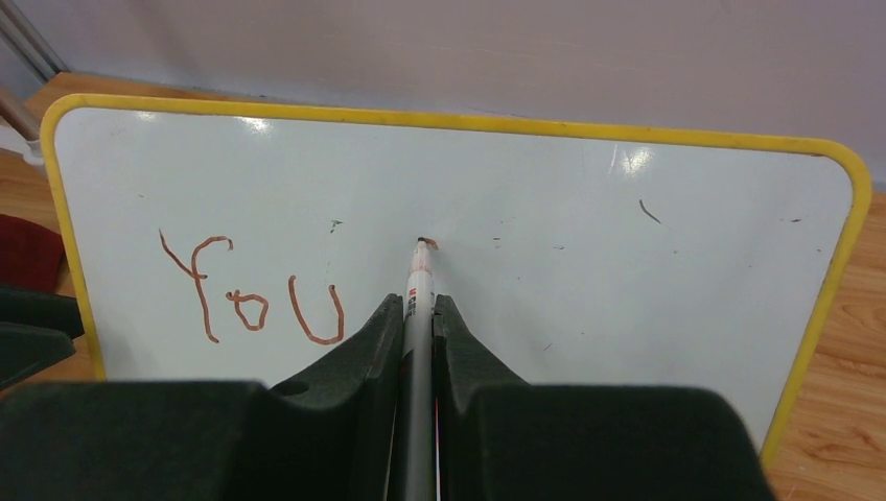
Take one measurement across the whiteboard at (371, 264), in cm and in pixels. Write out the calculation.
Physical size ≈ 34.7 cm
Endpoints: (66, 243), (830, 296)
Size in the image = √((830 − 66)² + (296 − 243)²) = 766 px
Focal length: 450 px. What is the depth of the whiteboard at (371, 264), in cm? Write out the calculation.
Depth = focal length × physical size / size in the image = 450 × 34.7 / 766 = 20.4 cm
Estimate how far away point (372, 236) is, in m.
0.199
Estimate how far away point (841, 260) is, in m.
0.180
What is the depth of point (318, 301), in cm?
21.2
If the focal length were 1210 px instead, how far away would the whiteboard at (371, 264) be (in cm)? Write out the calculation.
Depth = focal length × physical size / size in the image = 1210 × 34.7 / 766 = 54.8 cm
